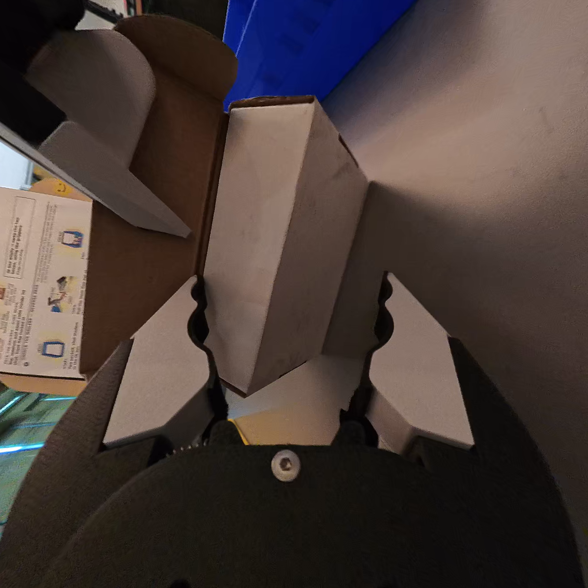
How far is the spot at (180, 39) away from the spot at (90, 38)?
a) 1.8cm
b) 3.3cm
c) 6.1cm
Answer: b
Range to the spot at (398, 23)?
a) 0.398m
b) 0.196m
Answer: b
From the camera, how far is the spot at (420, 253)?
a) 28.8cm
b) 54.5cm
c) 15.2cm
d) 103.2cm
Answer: c
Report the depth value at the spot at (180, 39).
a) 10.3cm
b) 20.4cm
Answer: a
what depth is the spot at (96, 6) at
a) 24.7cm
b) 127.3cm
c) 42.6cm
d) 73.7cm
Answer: b
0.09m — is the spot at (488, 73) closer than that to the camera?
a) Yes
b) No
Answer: b
